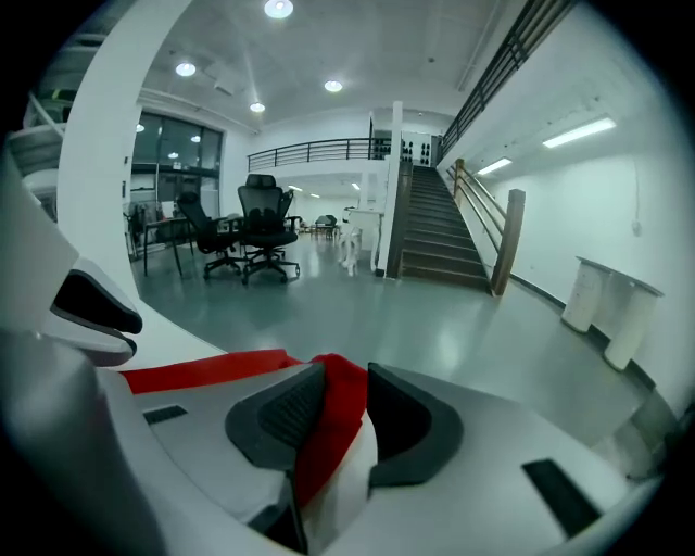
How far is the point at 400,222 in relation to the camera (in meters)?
1.628

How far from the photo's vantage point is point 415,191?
10.629ft

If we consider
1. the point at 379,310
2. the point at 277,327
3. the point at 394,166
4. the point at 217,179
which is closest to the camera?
the point at 277,327

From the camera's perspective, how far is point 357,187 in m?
6.049

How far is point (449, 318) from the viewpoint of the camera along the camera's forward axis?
1131 millimetres

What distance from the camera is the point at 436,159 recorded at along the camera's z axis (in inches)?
177.66

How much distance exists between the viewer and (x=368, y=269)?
2140 mm

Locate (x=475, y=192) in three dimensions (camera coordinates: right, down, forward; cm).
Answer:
(218.5, -156.1, 217.3)

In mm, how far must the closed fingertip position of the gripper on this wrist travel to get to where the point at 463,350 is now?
1048

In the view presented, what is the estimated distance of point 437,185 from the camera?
3447mm

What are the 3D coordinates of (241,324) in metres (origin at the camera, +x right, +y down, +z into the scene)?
(-0.679, 0.261, 0.922)

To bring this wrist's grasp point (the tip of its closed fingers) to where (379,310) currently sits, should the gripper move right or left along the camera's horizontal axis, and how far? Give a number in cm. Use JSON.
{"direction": "right", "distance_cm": 24.6}

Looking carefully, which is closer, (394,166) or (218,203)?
(394,166)

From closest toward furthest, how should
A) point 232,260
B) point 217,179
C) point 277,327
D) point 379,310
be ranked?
point 277,327 → point 379,310 → point 232,260 → point 217,179

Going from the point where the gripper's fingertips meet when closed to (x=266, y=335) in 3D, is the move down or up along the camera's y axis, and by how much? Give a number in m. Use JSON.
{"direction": "down", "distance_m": 0.245}

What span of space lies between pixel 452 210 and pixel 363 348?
10.690ft

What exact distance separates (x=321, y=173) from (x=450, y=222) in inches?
177.20

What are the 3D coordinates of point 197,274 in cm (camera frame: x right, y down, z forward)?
(-189.0, -11.6, 161.6)

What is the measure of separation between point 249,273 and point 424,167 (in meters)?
5.713

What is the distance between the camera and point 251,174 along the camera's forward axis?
144.7cm

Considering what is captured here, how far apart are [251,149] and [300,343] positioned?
25.665ft

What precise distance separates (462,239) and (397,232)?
1352 mm

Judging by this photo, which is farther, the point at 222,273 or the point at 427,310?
the point at 222,273

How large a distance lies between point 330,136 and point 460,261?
5.836 m

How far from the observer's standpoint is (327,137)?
14.810ft

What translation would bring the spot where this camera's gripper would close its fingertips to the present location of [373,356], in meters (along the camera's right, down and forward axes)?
(0.135, 0.320, 0.679)

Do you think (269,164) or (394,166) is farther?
(269,164)
